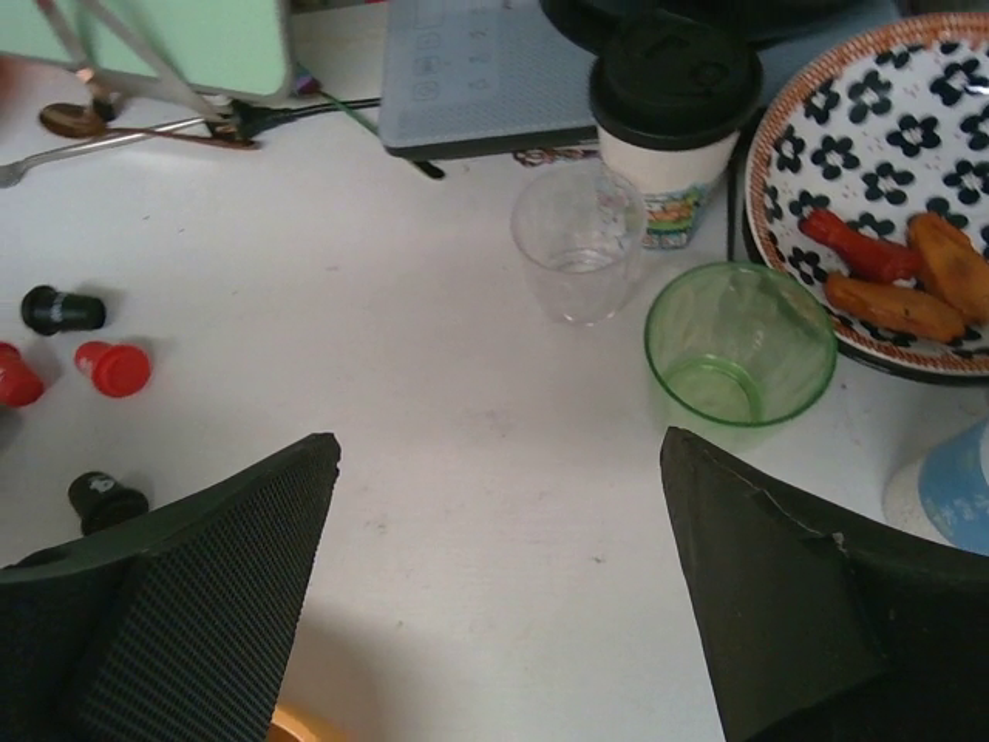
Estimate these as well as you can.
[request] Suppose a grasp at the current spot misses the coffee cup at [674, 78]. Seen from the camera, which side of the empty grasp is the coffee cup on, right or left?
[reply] Right.
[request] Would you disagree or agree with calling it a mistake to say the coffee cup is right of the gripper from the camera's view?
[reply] Disagree.
